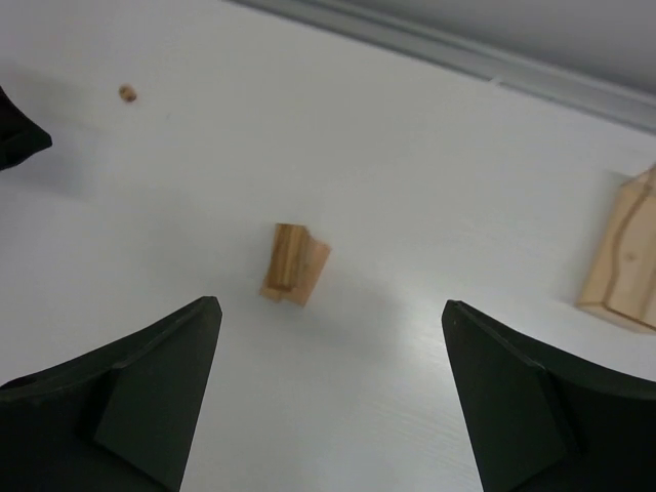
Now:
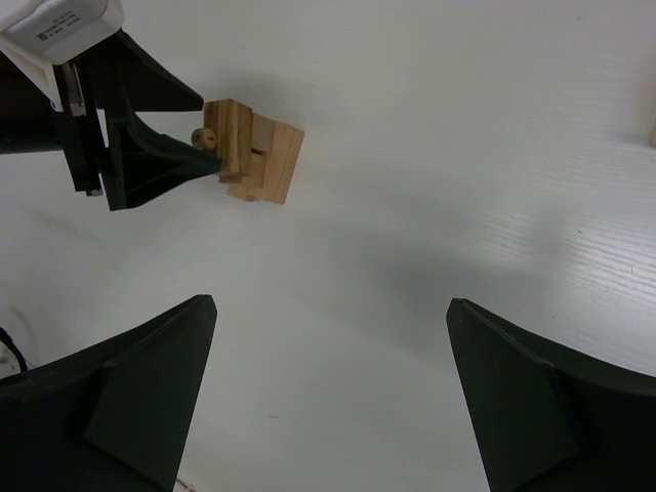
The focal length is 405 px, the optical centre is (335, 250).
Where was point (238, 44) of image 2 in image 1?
[273, 160]
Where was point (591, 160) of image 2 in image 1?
[541, 311]
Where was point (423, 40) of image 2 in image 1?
[436, 205]
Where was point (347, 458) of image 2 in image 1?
out of view
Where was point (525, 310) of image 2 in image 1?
hidden
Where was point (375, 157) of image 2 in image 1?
[393, 282]
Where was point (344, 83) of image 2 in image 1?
[371, 219]
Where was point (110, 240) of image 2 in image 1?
[79, 313]
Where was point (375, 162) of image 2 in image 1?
[392, 286]
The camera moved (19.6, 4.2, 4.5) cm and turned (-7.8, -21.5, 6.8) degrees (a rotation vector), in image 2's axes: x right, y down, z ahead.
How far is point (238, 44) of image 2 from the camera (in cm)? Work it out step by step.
In image 1: (273, 160)
Lens distortion: small
With the camera's turn undone = (273, 160) rotated by (7.8, 21.5, -6.8) degrees = (413, 98)
Disparity in x = 413 - 238 = 175 px
Pixels from centre = 413 - 335 = 78 px
Depth = (focal length * move right - pixels from centre * move ahead) / disparity = (405 * 19.6 - 78 * 4.5) / 175 = (7938 - 351) / 175 = 7587 / 175 = 43.4 cm
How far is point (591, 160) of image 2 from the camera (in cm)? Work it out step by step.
In image 1: (541, 311)
Lens distortion: small
With the camera's turn undone = (541, 311) rotated by (7.8, 21.5, -6.8) degrees = (793, 222)
Disparity in x = 793 - 591 = 202 px
Pixels from centre = 793 - 335 = 458 px
Depth = (focal length * move right - pixels from centre * move ahead) / disparity = (405 * 19.6 - 458 * 4.5) / 202 = (7938 - 2061) / 202 = 5877 / 202 = 29.1 cm
